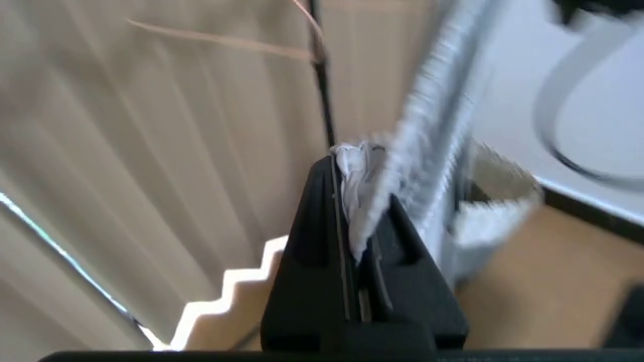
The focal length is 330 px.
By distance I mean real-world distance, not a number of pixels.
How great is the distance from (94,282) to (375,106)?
3.289 feet

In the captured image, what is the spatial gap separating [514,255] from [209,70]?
1123 millimetres

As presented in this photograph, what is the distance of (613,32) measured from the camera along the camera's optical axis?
3.023ft

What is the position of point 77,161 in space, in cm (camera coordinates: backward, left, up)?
(-66.6, 49.3, 3.6)

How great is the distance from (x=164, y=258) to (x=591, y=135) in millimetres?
1378

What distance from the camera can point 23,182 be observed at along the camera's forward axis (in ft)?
1.975

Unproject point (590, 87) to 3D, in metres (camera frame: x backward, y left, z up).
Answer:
(-1.007, -0.846, 0.284)

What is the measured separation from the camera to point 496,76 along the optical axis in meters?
1.217

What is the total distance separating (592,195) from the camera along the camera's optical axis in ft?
3.760

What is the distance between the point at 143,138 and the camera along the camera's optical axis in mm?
741

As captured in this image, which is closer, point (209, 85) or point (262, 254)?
point (209, 85)

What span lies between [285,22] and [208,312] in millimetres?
924

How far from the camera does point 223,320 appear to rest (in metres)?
1.063

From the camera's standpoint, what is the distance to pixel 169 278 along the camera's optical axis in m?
0.943

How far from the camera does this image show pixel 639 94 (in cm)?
92.6

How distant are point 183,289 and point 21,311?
369mm

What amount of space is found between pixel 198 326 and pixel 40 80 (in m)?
0.822

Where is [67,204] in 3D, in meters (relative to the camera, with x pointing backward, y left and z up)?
(-0.682, 0.527, -0.054)

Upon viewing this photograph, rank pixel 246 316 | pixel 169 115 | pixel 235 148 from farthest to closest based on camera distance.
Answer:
pixel 246 316 → pixel 235 148 → pixel 169 115

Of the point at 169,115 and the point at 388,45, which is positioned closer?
the point at 169,115

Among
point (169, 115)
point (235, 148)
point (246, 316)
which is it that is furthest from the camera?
point (246, 316)

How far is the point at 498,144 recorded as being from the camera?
1347 mm
